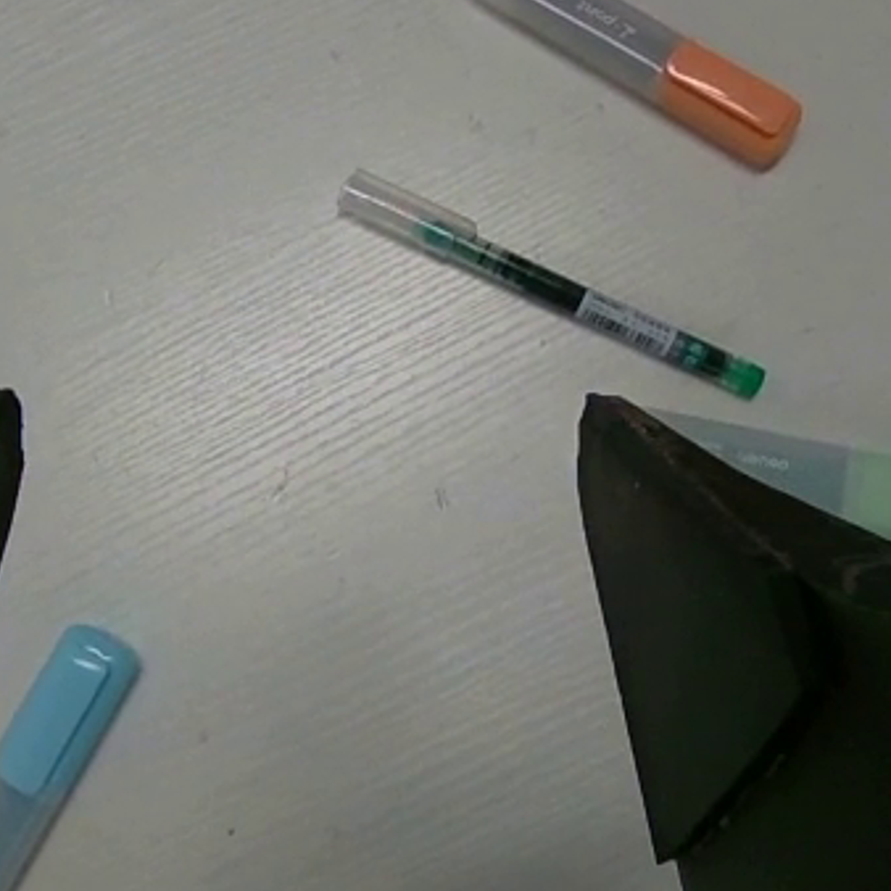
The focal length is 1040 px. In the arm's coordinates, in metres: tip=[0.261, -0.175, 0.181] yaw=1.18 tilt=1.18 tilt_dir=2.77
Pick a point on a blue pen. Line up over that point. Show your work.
Blue pen: pixel (48, 744)
Going straight down, the gripper lands at: (333, 522)
Offset right in the picture ≈ -0.078 m
Offset up in the picture ≈ -0.062 m
Picture right, in the arm's axes = (cos(yaw), sin(yaw)) = (cos(1.18), sin(1.18)) = (0.381, 0.925)
Picture up, in the arm's axes = (-sin(yaw), cos(yaw)) = (-0.925, 0.381)
Move = offset right * picture right + offset up * picture up = -0.078 * (0.381, 0.925) + (-0.062) * (-0.925, 0.381) = (0.028, -0.096) m
Target = tip + move = (0.261, -0.175) + (0.028, -0.096) = (0.289, -0.271) m
Length of the move = sqrt(0.028^2 + (-0.096)^2) = 0.100 m
Lined up already (within 0.02 m)? 0.100 >= 0.02, so no
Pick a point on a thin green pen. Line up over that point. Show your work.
Thin green pen: pixel (370, 199)
Going straight down, the gripper lands at: (333, 522)
Offset right in the picture ≈ 0.012 m
Offset up in the picture ≈ 0.102 m
Picture right, in the arm's axes = (cos(yaw), sin(yaw)) = (cos(1.18), sin(1.18)) = (0.381, 0.925)
Picture up, in the arm's axes = (-sin(yaw), cos(yaw)) = (-0.925, 0.381)
Move = offset right * picture right + offset up * picture up = 0.012 * (0.381, 0.925) + 0.102 * (-0.925, 0.381) = (-0.090, 0.050) m
Target = tip + move = (0.261, -0.175) + (-0.090, 0.050) = (0.171, -0.125) m
Length of the move = sqrt((-0.090)^2 + 0.050^2) = 0.103 m
Lined up already (within 0.02 m)? 0.103 >= 0.02, so no
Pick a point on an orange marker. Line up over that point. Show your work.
Orange marker: pixel (641, 54)
Going straight down, the gripper lands at: (333, 522)
Offset right in the picture ≈ 0.100 m
Offset up in the picture ≈ 0.146 m
Picture right, in the arm's axes = (cos(yaw), sin(yaw)) = (cos(1.18), sin(1.18)) = (0.381, 0.925)
Picture up, in the arm's axes = (-sin(yaw), cos(yaw)) = (-0.925, 0.381)
Move = offset right * picture right + offset up * picture up = 0.100 * (0.381, 0.925) + 0.146 * (-0.925, 0.381) = (-0.097, 0.148) m
Target = tip + move = (0.261, -0.175) + (-0.097, 0.148) = (0.164, -0.027) m
Length of the move = sqrt((-0.097)^2 + 0.148^2) = 0.177 m
Lined up already (within 0.02 m)? 0.177 >= 0.02, so no
